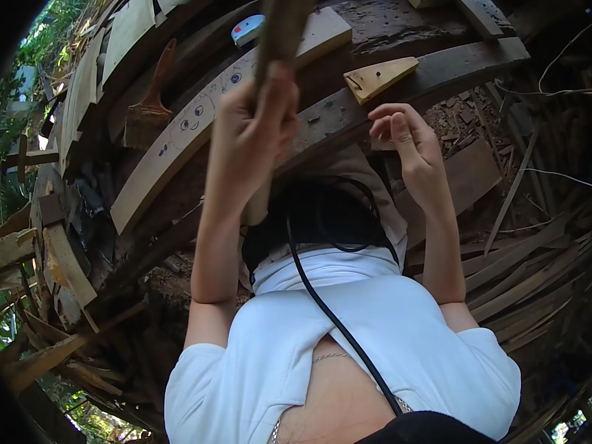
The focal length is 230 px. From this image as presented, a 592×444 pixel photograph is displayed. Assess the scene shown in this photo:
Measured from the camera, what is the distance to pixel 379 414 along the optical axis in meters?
0.114

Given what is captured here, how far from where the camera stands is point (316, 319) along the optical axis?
0.603 feet

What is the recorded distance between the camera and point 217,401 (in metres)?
0.142

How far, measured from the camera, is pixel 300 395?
0.135 meters

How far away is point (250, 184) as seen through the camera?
164 mm

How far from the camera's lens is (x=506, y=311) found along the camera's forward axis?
0.851m

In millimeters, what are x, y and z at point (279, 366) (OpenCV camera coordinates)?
(-16, 117, 156)

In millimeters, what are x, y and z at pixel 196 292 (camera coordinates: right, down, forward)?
(-133, 91, 268)

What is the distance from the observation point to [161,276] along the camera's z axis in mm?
1187

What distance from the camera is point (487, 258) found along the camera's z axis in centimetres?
81.6

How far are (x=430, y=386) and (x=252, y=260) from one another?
1.102ft

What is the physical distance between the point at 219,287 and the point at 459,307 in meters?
0.334

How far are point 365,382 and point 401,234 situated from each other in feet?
1.000

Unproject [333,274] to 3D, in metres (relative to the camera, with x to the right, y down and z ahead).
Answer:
(0.051, 0.073, 0.309)

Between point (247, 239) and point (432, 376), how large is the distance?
13.27 inches

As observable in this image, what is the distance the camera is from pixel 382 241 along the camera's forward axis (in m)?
0.360

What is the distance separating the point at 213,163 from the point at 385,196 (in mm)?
333
